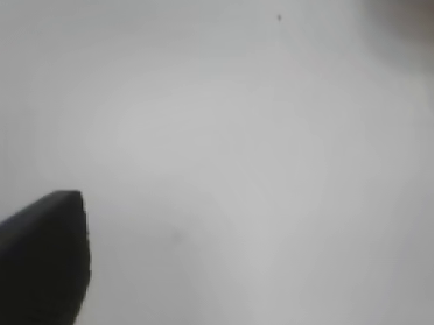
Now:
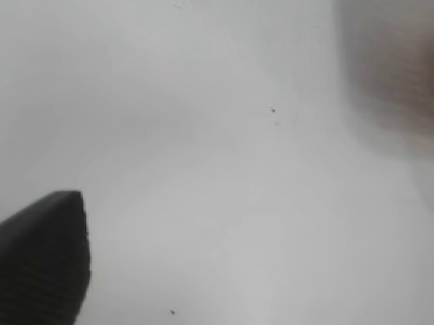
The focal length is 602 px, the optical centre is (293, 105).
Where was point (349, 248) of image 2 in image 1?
[357, 168]
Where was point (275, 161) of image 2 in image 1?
[281, 72]
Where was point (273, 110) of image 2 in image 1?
[279, 14]
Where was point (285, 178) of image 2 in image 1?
[291, 92]
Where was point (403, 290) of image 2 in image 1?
[411, 213]
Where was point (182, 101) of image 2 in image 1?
[179, 3]
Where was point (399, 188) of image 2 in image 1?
[413, 103]
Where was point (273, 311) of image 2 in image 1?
[276, 233]
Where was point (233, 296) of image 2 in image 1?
[236, 217]
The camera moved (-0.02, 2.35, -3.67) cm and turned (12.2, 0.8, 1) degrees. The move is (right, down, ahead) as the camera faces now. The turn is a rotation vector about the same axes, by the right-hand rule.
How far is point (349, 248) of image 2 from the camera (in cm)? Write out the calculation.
In image 1: (357, 168)
Lens distortion: small
Corrected for the turn = (357, 168) rotated by (-12.2, -0.8, -1) degrees = (354, 301)
Disparity in y = 301 - 248 = 53 px
Pixels from centre = 301 - 105 = 196 px
Depth = (focal length × move down - pixels from centre × move ahead) / disparity = (602 × 2.35 - 196 × (-3.67)) / 53 = (1414.7 - (-719.32)) / 53 = 2134.02 / 53 = 40.3 cm
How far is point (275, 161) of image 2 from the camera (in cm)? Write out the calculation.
In image 1: (281, 72)
Lens distortion: small
Corrected for the turn = (281, 72) rotated by (-12.2, -0.8, -1) degrees = (273, 201)
Disparity in y = 201 - 161 = 40 px
Pixels from centre = 201 - 105 = 96 px
Depth = (focal length × move down - pixels from centre × move ahead) / disparity = (602 × 2.35 - 96 × (-3.67)) / 40 = (1414.7 - (-352.32)) / 40 = 1767.02 / 40 = 44.2 cm
